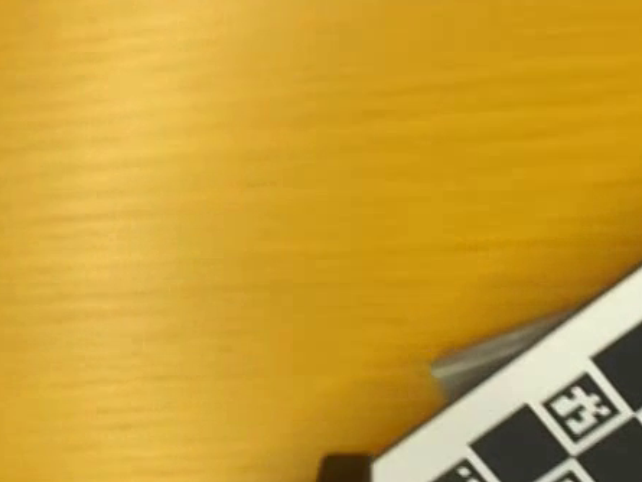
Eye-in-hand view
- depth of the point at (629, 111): 11 in
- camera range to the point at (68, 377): 13 in
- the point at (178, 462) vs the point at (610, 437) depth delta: 2 in
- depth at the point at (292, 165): 12 in
